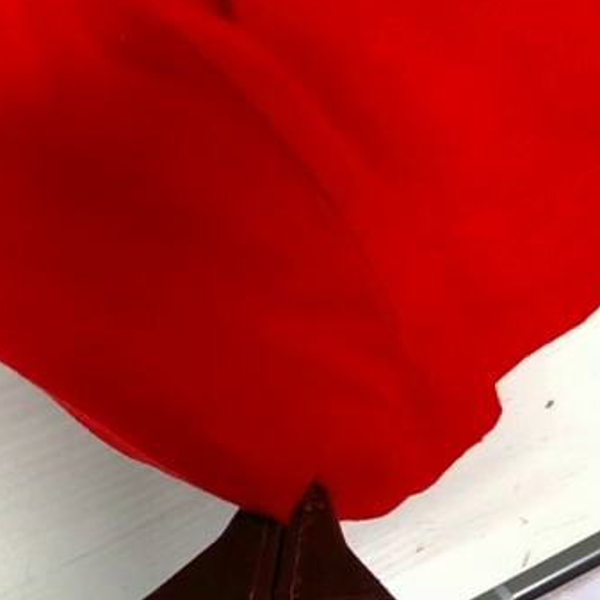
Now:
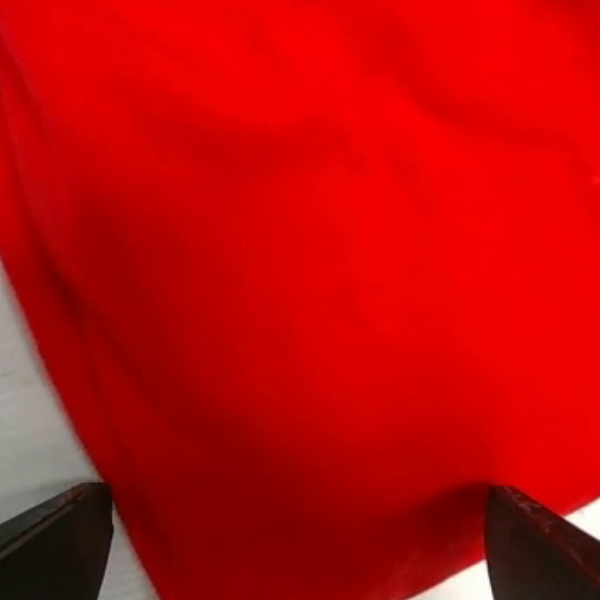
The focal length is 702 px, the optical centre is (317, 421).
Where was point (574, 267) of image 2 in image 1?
out of view
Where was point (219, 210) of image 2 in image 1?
out of view
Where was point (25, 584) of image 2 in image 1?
on the gripper
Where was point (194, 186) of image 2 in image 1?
out of view
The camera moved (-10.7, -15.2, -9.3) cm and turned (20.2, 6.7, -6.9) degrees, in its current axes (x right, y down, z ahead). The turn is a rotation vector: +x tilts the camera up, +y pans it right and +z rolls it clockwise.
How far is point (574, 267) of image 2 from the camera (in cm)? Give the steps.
Match in image 1: out of view, so can't triangulate
Depth: about 18.1 cm
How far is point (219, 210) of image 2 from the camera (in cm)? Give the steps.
Match in image 1: out of view, so can't triangulate
Depth: about 14.0 cm
